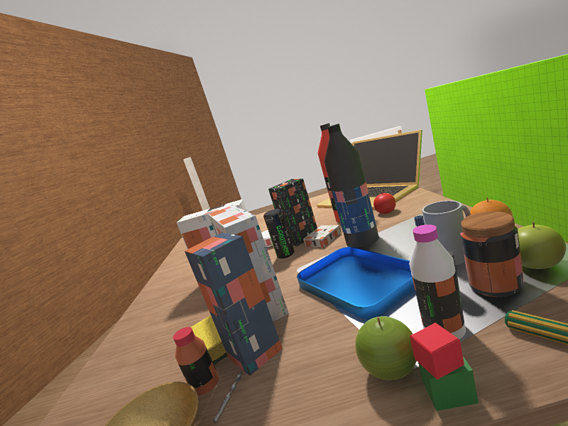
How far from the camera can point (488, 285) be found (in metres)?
0.51

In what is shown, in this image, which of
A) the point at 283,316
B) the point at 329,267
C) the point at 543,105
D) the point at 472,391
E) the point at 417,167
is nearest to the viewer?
the point at 472,391

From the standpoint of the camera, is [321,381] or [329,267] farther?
[329,267]

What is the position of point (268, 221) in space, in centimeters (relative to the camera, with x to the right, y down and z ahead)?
(-4.4, 2.2, 88.7)

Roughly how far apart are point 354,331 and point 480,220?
0.27 metres

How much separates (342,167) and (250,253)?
0.33 m

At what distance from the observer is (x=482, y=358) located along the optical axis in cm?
41.7

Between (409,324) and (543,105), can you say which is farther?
(543,105)

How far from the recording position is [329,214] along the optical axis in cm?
117.1

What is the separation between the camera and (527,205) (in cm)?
101.5

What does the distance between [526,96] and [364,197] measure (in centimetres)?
55.0

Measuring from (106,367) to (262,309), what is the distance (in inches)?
15.21

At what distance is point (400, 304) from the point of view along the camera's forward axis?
569 mm

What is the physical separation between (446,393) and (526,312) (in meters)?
0.21

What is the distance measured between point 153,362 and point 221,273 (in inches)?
11.68

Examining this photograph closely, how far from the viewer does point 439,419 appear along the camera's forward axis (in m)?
0.36

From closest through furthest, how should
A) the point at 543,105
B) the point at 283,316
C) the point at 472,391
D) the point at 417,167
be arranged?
the point at 472,391 < the point at 283,316 < the point at 543,105 < the point at 417,167

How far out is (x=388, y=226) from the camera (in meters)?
0.91

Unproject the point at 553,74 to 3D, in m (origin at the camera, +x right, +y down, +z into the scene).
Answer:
(0.657, -0.338, 0.793)

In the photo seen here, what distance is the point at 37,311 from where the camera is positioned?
7.234ft

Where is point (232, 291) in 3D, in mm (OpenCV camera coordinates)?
(-77, 118, 489)

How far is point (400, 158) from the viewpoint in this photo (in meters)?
1.22

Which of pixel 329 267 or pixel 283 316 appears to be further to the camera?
pixel 329 267
